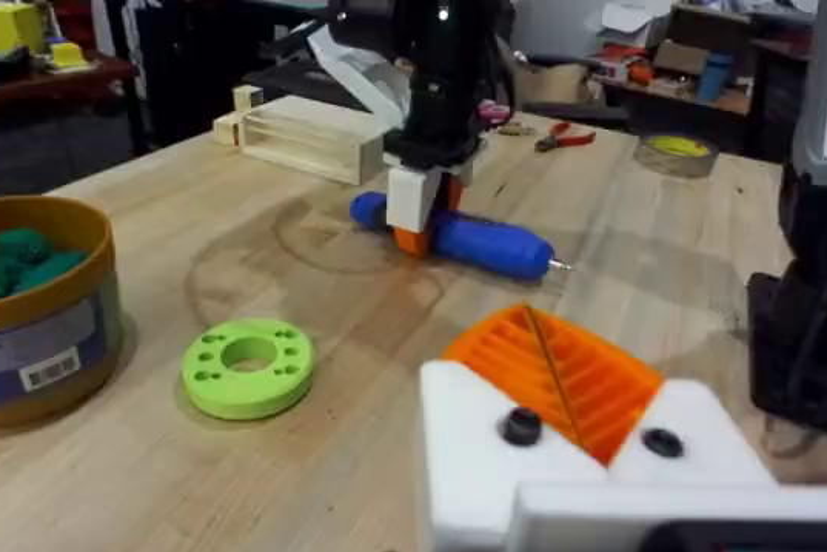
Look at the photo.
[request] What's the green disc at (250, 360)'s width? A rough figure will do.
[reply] 8 cm
